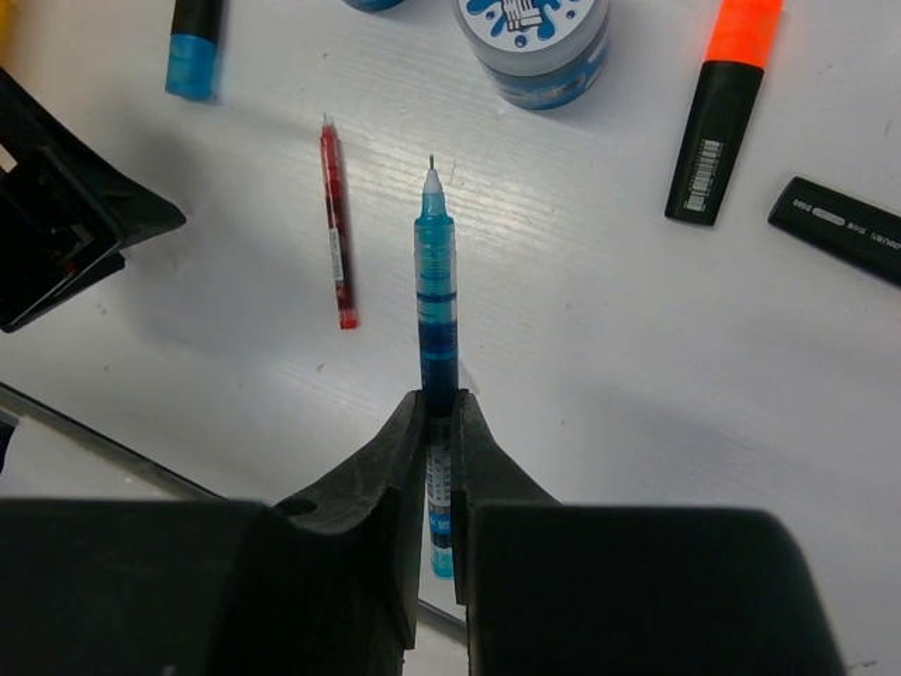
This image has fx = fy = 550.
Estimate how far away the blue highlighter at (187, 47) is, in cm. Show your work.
True size ≈ 2.6 cm
Endpoints: (170, 46), (217, 51)
Apparent size = √((217 - 170)² + (51 - 46)²) = 47 px
Distance from the camera = focal length × true size / apparent size = 550 × 2.6 / 47 = 30.4 cm
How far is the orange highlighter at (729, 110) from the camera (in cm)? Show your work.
True size ≈ 2.6 cm
Endpoints: (695, 99), (750, 117)
Apparent size = √((750 - 695)² + (117 - 99)²) = 58 px
Distance from the camera = focal length × true size / apparent size = 550 × 2.6 / 58 = 24.7 cm
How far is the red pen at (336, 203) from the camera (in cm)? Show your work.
True size ≈ 12.1 cm
Endpoints: (328, 118), (349, 328)
Apparent size = √((349 - 328)² + (328 - 118)²) = 211 px
Distance from the camera = focal length × true size / apparent size = 550 × 12.1 / 211 = 31.5 cm
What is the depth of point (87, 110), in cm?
35.4
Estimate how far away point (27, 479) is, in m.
0.388
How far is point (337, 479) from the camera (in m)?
0.087
